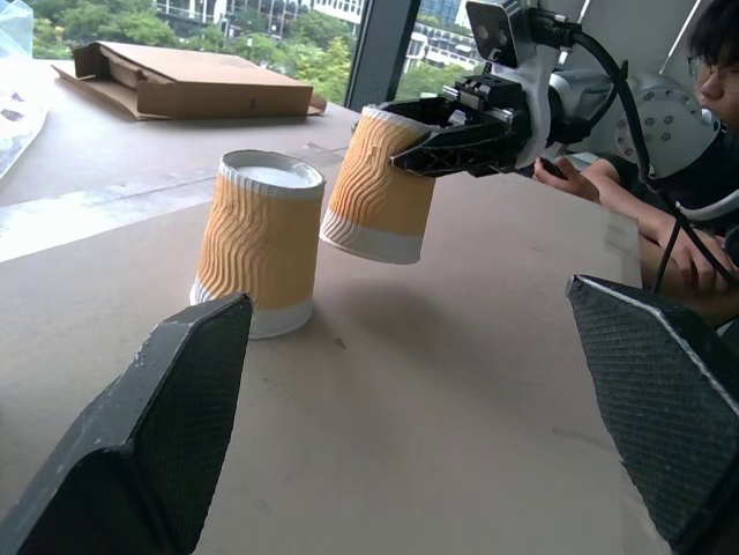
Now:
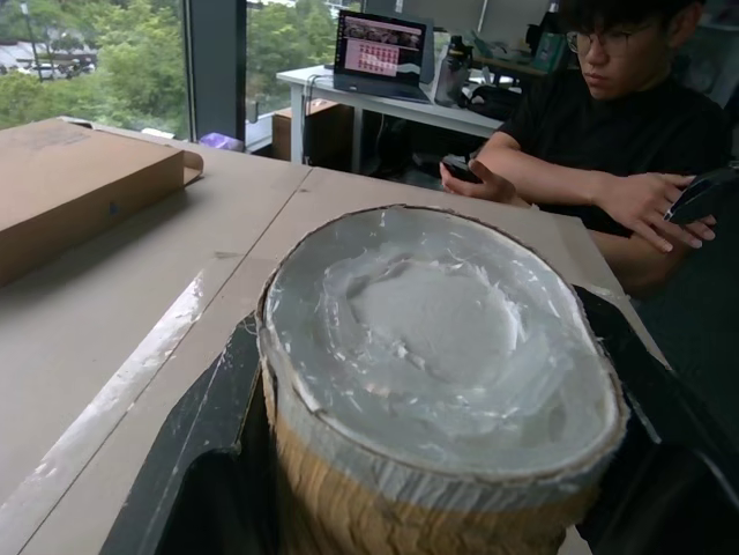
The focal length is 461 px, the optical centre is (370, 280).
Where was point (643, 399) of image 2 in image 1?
on the gripper
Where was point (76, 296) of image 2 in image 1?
[212, 134]
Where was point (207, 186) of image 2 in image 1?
[321, 120]
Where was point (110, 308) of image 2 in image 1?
[229, 143]
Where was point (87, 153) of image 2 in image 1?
[249, 72]
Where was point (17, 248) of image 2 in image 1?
[190, 97]
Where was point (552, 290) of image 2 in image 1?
moved
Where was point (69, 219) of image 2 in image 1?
[224, 95]
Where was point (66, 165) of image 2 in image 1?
[234, 73]
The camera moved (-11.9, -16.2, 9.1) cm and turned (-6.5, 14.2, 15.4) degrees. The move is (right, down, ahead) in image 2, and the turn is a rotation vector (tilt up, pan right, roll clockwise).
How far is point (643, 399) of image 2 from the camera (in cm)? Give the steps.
In image 1: it moves with the camera, so can't triangulate
Depth by eye ≈ 6.0 cm
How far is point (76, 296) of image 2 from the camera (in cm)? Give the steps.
In image 1: (212, 134)
Lens distortion: small
Without the rotation = (212, 134) rotated by (6.5, -14.2, -15.4) degrees = (10, 123)
Parallax in y = 123 - 296 = -173 px
Pixels from centre = 123 - 280 = -157 px
Depth = (focal length × move down - pixels from centre × move ahead) / parallax = (461 × (-16.2) - (-157) × 9.1) / (-173) = (-7468.2 - (-1428.7)) / (-173) = -6039.5 / (-173) = 34.9 cm
